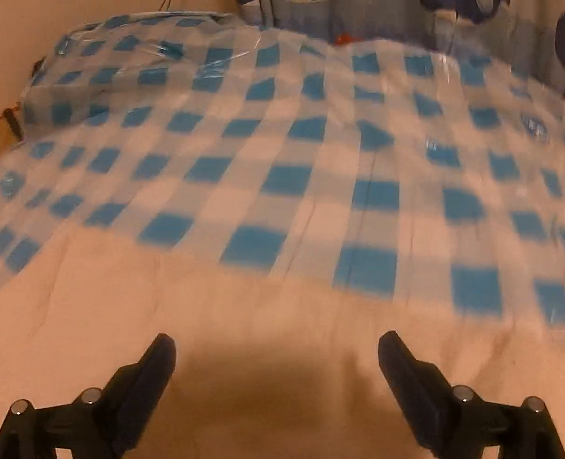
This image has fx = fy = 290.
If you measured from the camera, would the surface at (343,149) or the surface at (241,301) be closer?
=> surface at (241,301)
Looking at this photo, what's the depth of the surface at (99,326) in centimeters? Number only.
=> 22.4
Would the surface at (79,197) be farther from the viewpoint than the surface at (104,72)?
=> no
